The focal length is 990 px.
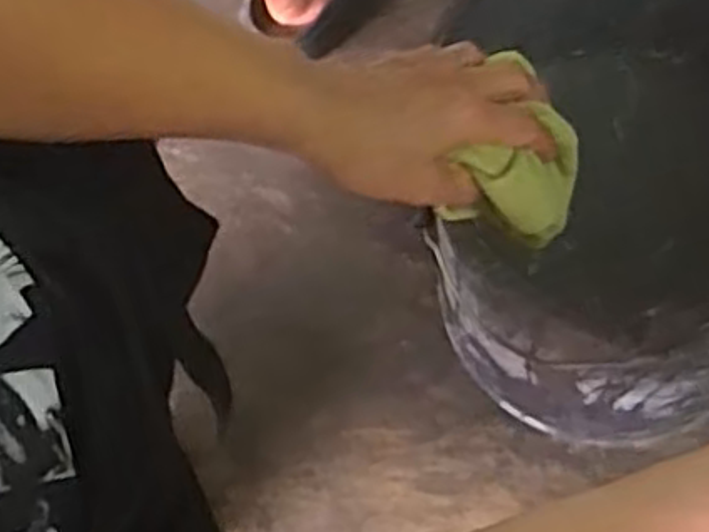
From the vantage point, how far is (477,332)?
0.70m

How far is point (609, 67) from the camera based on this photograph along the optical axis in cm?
72.0

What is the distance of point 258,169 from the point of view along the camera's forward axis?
88.1 centimetres

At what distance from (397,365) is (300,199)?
0.571 feet

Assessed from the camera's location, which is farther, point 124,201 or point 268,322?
point 268,322

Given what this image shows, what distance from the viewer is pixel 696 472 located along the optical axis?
1.118ft

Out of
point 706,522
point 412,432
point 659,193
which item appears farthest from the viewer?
point 412,432

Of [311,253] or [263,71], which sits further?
[311,253]

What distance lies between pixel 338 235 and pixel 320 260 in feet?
0.09

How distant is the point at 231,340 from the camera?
83.7cm

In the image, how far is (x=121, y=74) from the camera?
386mm

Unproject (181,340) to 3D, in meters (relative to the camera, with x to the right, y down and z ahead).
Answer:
(-0.099, 0.042, 0.591)

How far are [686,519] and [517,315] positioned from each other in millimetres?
277

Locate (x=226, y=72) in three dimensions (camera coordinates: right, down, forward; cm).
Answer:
(-5.4, -8.2, 42.1)

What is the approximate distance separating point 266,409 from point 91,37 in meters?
0.48

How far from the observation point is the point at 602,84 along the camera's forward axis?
714 mm

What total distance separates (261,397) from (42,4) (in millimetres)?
504

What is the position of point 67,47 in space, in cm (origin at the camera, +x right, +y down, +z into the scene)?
(-10.4, -8.0, 36.4)

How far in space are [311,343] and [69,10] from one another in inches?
19.60

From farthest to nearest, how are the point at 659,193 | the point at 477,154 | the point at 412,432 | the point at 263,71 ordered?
the point at 412,432 → the point at 659,193 → the point at 477,154 → the point at 263,71

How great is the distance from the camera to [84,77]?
1.240 feet

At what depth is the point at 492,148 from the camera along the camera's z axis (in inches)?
20.52

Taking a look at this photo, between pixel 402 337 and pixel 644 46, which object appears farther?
pixel 402 337
